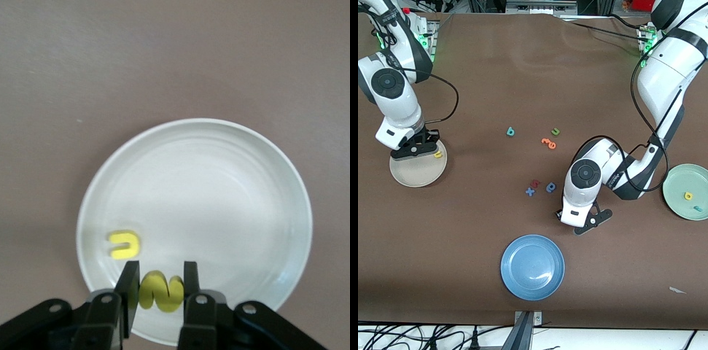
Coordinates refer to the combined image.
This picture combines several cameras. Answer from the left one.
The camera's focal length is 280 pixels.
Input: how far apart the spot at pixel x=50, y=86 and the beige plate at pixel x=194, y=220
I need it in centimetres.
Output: Roughly 16.5 centimetres.
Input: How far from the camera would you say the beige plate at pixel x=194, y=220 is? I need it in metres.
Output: I'd say 0.255 metres.
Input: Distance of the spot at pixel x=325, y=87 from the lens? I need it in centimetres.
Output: About 25.5 centimetres.
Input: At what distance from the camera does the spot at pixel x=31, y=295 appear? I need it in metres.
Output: It's about 0.252 metres away.
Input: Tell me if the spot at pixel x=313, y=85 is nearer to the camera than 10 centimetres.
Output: No
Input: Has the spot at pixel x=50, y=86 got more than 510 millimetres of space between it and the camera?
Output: No
